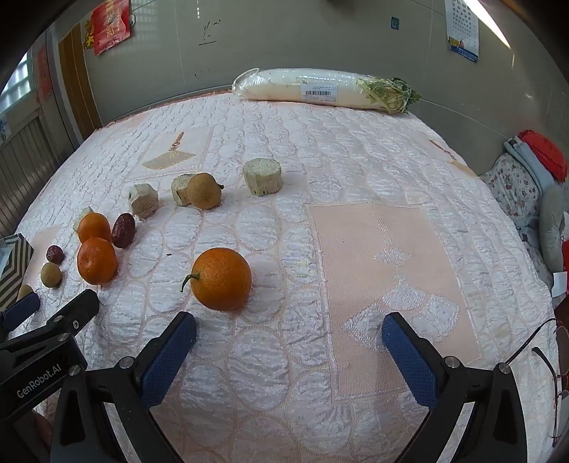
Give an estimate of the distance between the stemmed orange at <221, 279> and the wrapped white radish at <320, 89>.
Between the stemmed orange at <221, 279> and the wrapped white radish at <320, 89>, the distance is 34.4cm.

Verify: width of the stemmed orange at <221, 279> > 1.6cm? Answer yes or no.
Yes.

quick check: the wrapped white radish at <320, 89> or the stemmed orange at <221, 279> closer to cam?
From the camera's viewpoint, the closer of the wrapped white radish at <320, 89> and the stemmed orange at <221, 279> is the stemmed orange.

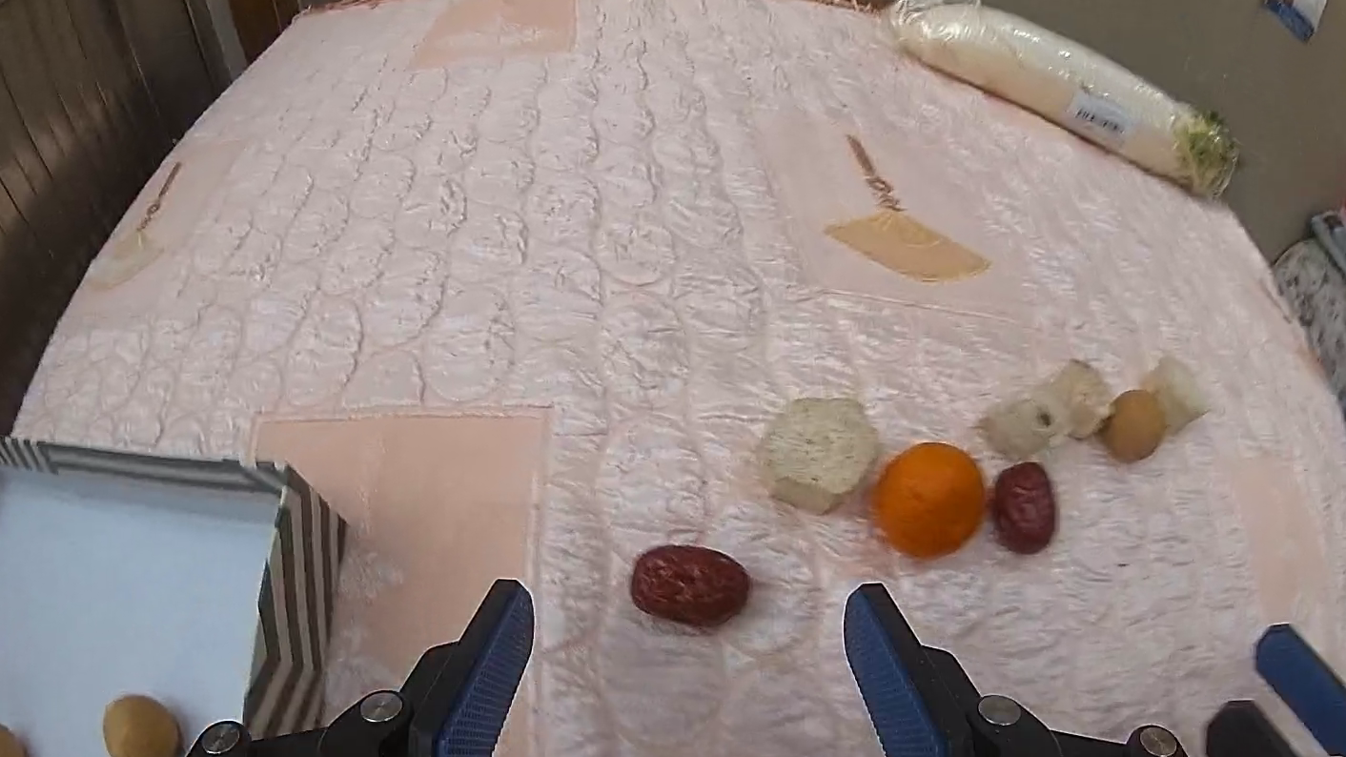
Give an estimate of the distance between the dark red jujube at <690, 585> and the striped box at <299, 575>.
Between the dark red jujube at <690, 585> and the striped box at <299, 575>, the distance is 9.4cm.

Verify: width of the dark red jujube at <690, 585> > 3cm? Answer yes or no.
No.

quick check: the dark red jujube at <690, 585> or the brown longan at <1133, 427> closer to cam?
From the camera's viewpoint, the closer of the dark red jujube at <690, 585> and the brown longan at <1133, 427> is the dark red jujube.

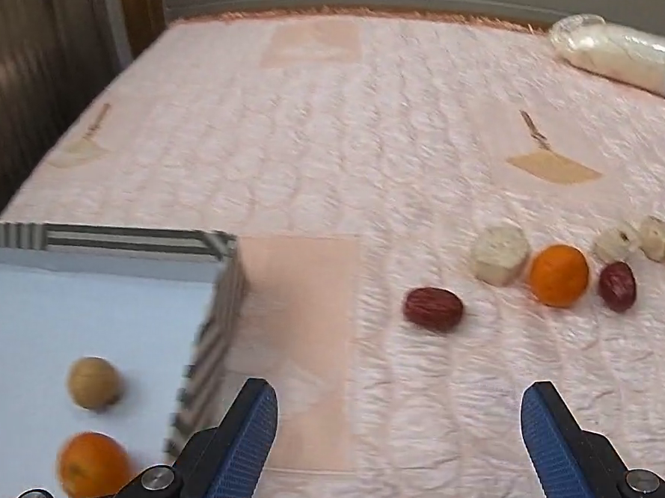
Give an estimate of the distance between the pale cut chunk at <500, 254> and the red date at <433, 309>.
Between the pale cut chunk at <500, 254> and the red date at <433, 309>, the distance is 5.1cm.

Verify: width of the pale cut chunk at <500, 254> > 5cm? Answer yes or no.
No.

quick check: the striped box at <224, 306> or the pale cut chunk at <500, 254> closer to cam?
From the camera's viewpoint, the closer of the striped box at <224, 306> and the pale cut chunk at <500, 254> is the striped box.

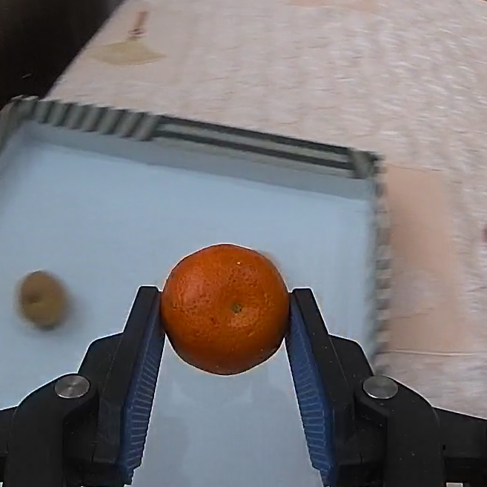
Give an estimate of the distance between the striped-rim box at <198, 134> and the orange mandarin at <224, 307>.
Between the striped-rim box at <198, 134> and the orange mandarin at <224, 307>, the distance is 16.2cm.

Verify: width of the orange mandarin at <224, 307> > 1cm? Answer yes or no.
Yes.

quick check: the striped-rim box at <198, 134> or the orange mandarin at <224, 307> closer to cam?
From the camera's viewpoint, the closer of the striped-rim box at <198, 134> and the orange mandarin at <224, 307> is the orange mandarin.

